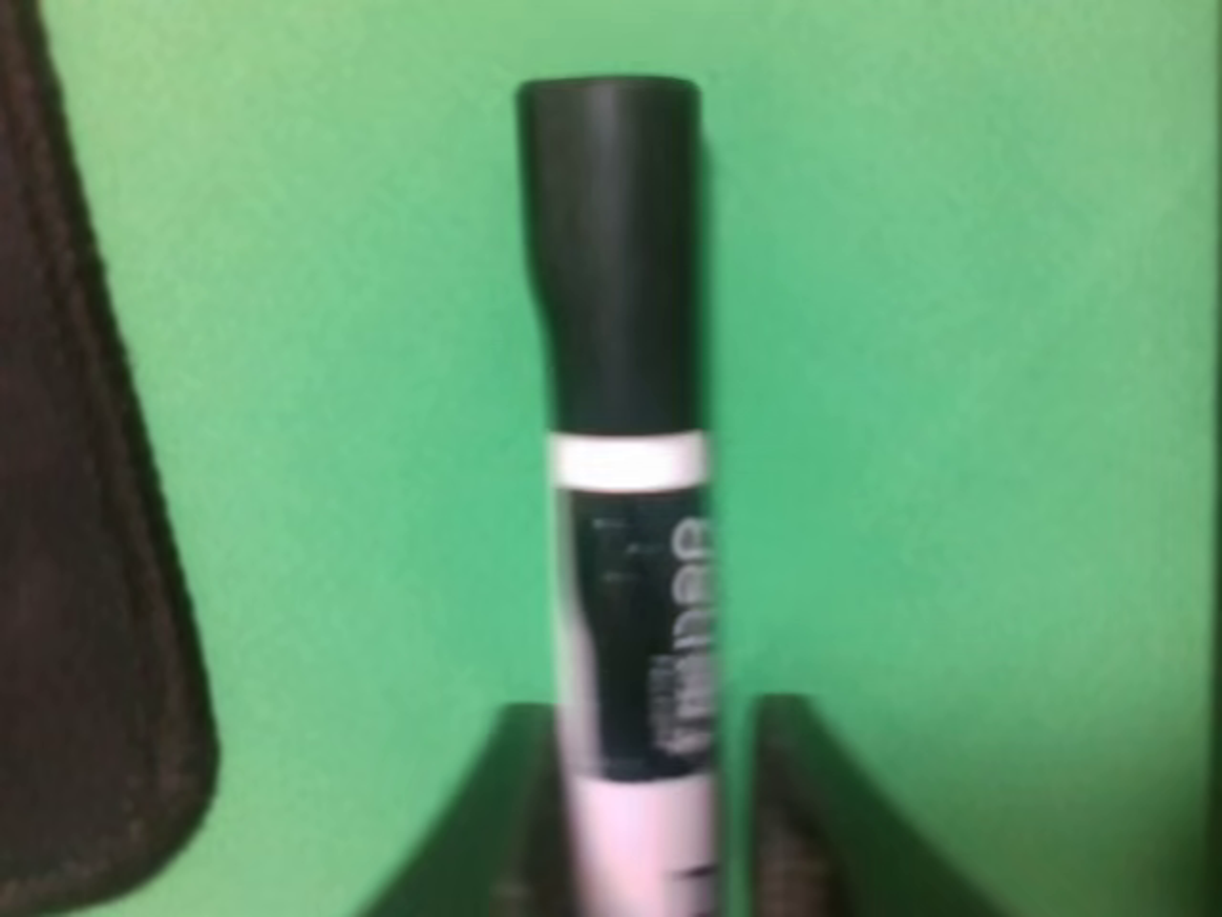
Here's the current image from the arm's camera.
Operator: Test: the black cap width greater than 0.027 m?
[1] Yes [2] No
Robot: [2] No
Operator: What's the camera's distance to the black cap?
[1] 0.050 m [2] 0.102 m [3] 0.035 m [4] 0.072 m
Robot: [2] 0.102 m
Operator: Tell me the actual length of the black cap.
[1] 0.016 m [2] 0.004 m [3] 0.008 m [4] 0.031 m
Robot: [4] 0.031 m
